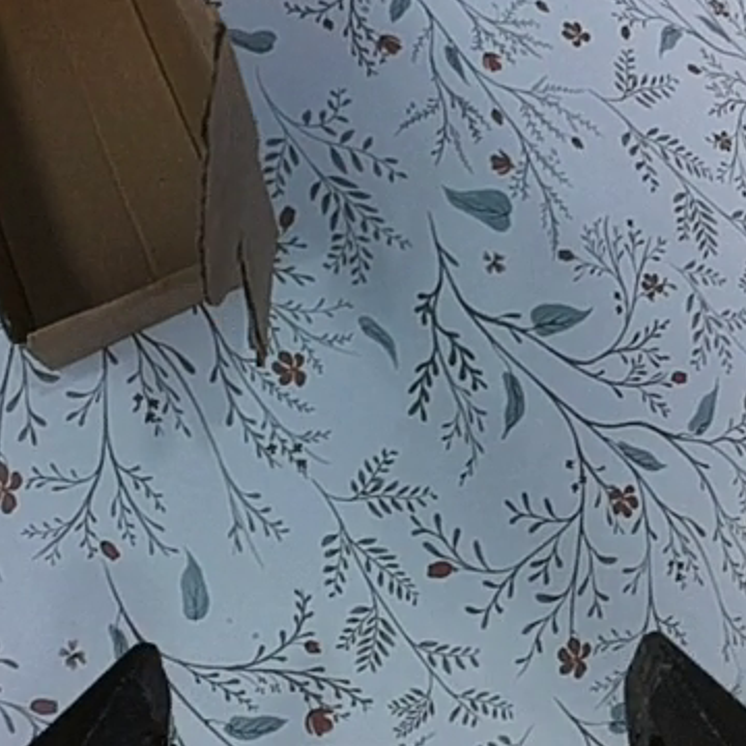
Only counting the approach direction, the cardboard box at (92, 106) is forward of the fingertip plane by two hundred twenty-one millimetres.
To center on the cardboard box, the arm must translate left.
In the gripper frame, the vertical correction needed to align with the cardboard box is fifty-three millimetres up.
